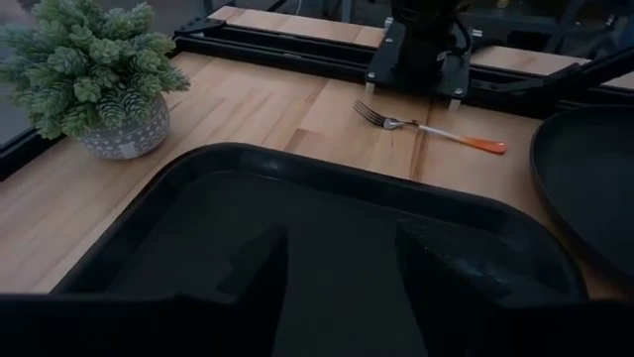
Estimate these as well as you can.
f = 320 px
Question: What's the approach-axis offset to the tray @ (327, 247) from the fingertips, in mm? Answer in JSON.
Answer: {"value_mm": 142}

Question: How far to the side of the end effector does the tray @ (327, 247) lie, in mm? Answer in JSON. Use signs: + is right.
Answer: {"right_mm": -4}

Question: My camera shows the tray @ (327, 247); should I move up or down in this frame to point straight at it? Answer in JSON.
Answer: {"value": "down"}

